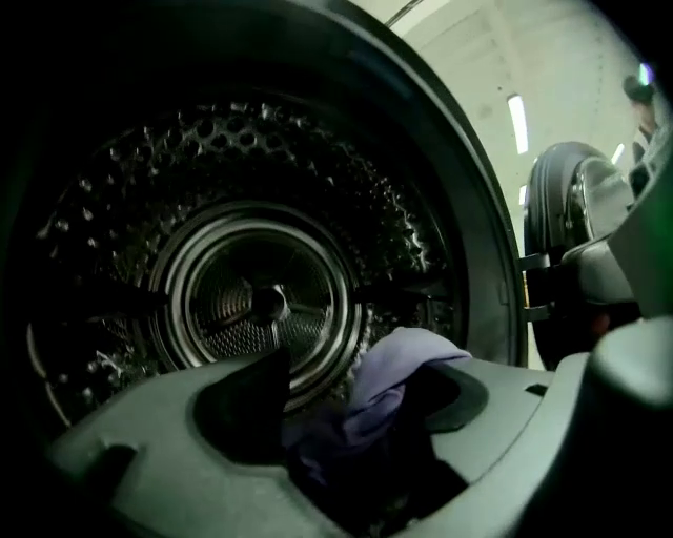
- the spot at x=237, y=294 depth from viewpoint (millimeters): 373
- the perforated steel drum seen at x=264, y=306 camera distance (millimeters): 404
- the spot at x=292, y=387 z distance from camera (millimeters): 372
